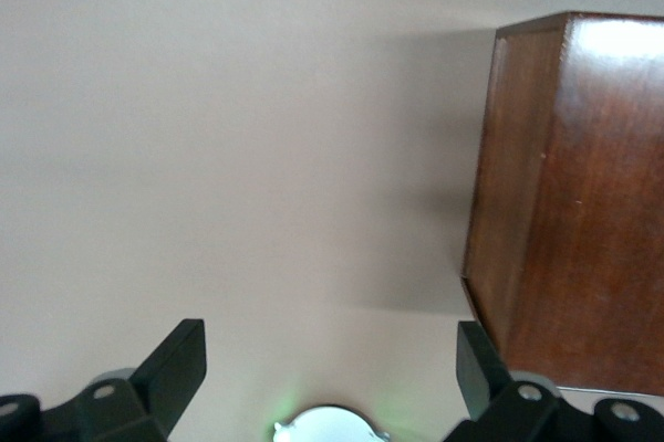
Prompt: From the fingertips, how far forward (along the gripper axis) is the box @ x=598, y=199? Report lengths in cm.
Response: That'd be 20.0 cm.

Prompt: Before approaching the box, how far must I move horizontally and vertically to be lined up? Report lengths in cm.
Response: 21.3 cm right and 3.0 cm up should do it.

